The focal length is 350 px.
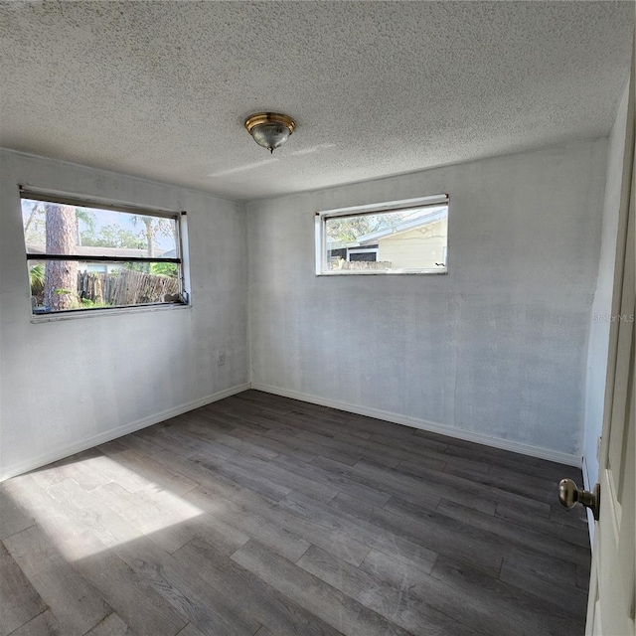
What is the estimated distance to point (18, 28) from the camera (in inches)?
48.1

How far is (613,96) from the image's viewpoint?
5.78 feet

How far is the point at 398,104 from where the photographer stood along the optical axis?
1.82 metres

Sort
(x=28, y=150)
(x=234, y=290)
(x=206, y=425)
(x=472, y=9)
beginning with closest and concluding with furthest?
(x=472, y=9)
(x=28, y=150)
(x=206, y=425)
(x=234, y=290)

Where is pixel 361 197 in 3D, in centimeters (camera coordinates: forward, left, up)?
(339, -42, 118)

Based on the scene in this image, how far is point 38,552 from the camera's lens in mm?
1833

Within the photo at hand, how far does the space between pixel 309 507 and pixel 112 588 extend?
1.06 metres

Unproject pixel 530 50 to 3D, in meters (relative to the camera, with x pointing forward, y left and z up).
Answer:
(1.38, -0.84, 1.07)

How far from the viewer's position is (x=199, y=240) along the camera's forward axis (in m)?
3.72

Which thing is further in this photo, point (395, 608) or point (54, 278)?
point (54, 278)

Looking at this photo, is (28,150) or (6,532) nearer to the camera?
(6,532)

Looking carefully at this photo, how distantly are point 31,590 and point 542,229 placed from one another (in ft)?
12.1

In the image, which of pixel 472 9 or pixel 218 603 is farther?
pixel 218 603

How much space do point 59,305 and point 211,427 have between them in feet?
5.45

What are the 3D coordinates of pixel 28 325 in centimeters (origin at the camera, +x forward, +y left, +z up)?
(259, 216, -6)

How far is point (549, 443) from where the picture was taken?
269 centimetres

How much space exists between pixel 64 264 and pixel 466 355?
134 inches

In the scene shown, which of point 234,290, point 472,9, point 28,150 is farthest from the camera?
point 234,290

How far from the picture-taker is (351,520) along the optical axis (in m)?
2.05

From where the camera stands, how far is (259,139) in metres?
2.03

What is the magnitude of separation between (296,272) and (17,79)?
8.72 feet

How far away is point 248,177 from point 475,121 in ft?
6.24

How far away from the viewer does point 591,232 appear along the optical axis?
2.41 metres
